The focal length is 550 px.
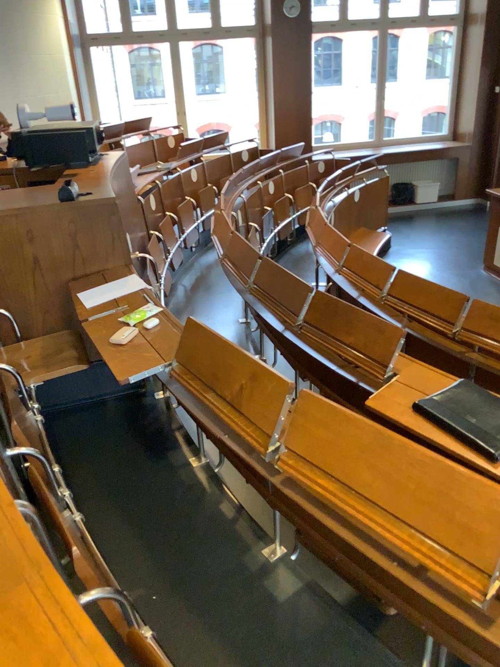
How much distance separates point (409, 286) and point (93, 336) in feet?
6.00

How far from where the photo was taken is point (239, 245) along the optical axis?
3340 mm

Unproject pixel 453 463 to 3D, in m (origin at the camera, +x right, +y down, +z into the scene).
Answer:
(0.46, 0.31, 1.24)

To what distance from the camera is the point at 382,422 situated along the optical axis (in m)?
2.13

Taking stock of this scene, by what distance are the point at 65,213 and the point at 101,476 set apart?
1299mm

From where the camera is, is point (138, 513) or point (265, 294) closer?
point (138, 513)

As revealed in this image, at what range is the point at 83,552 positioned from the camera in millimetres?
1373

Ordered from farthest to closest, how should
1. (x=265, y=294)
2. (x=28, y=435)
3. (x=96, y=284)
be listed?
1. (x=265, y=294)
2. (x=96, y=284)
3. (x=28, y=435)

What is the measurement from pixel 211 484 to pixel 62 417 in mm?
1028

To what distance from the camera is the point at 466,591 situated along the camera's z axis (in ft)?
3.50

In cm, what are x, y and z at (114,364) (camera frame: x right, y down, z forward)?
(-49, 14, 200)

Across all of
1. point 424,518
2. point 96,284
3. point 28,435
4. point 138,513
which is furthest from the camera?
point 96,284

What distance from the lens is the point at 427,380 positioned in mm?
2080

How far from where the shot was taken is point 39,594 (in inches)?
31.2

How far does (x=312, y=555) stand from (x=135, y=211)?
3176 mm

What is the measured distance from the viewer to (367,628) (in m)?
1.82

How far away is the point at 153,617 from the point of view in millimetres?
1870

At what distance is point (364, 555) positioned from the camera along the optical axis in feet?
4.56

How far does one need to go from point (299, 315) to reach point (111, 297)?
0.88 meters

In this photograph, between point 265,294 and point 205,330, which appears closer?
point 205,330

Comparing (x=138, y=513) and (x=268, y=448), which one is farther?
(x=138, y=513)

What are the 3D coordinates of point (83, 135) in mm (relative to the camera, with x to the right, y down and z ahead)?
(-1098, -1264, 3656)

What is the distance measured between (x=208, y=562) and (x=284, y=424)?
89cm
